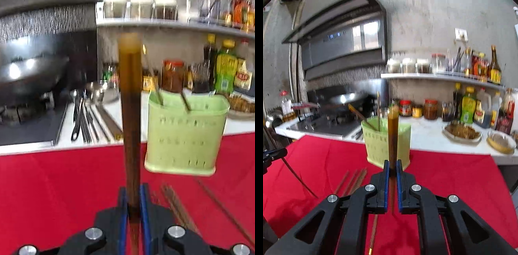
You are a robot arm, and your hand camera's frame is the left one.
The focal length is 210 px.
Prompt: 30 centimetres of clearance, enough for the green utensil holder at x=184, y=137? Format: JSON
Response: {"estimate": true}

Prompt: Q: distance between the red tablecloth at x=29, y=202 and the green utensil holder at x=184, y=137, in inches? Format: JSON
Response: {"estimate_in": 11.3}

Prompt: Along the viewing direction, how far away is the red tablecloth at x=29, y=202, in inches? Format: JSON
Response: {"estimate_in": 12.4}

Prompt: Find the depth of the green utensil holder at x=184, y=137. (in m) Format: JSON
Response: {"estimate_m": 0.352}

